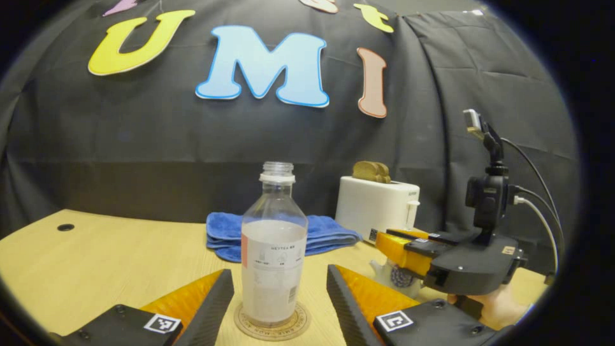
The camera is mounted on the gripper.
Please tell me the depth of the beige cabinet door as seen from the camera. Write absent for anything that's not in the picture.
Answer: absent
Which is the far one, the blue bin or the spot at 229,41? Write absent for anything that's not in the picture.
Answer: absent
Locate a round coaster with one point. Write absent for anything that's not in the picture.
Answer: 273,325
